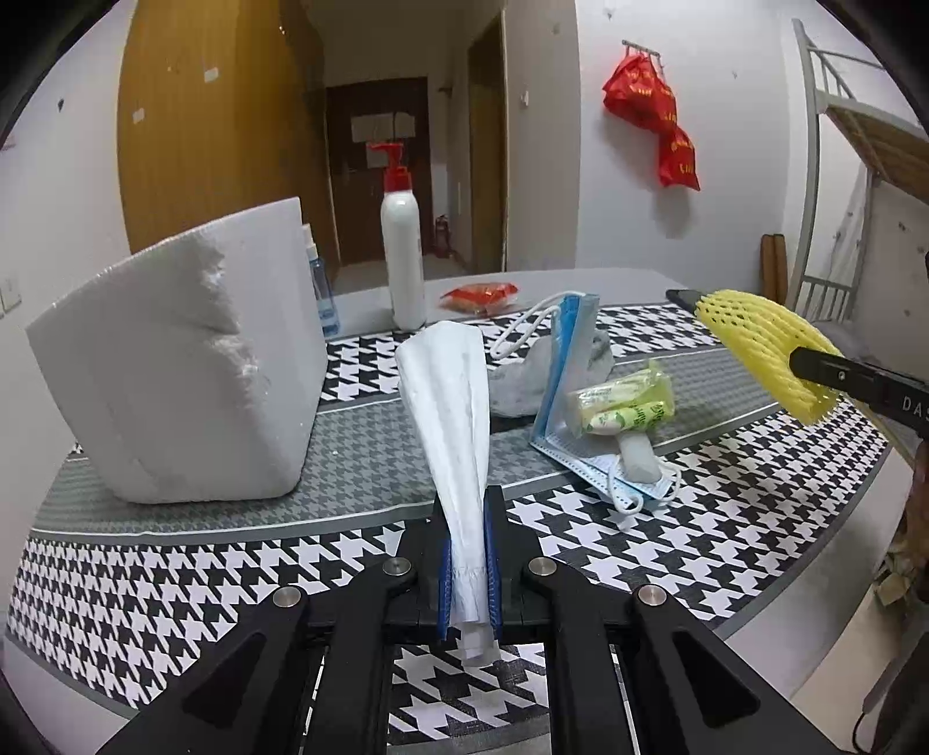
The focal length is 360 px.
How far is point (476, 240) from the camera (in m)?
2.691
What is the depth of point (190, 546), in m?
0.162
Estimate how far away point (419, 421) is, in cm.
12.4
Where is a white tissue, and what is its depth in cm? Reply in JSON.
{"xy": [443, 368], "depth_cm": 13.7}
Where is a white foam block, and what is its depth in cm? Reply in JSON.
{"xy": [182, 365], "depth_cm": 13.3}
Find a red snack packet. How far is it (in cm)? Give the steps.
Pixel: (475, 297)
Opposite edges: (440, 299), (515, 298)
Span in the image = sqrt((515 - 440)^2 + (299 - 298)^2) = 75 px
Real span ≈ 9.0 cm
Distance = focal length * real span / span in the image = 360 * 9.0 / 75 = 43.2 cm
